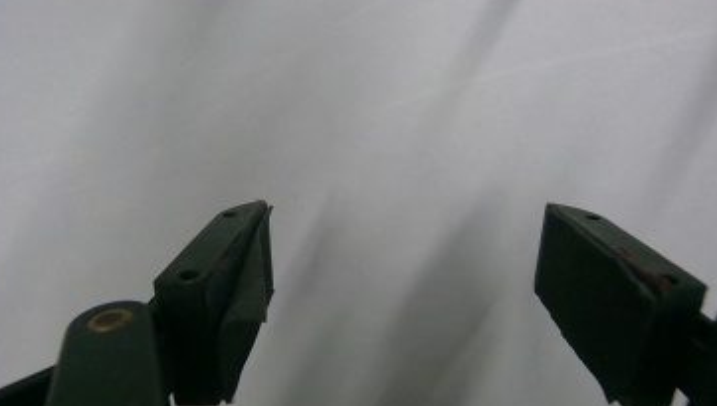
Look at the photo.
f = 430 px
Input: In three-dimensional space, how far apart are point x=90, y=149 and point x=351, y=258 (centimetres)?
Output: Somewhere around 8.0 centimetres.
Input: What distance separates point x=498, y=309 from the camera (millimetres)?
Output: Around 119 millimetres.
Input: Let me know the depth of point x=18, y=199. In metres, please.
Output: 0.122 metres, roughly.
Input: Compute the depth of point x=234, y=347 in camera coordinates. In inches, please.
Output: Maybe 2.9 inches.
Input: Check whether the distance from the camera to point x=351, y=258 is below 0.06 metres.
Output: nope
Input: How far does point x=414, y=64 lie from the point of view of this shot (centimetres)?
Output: About 12.0 centimetres from the camera.
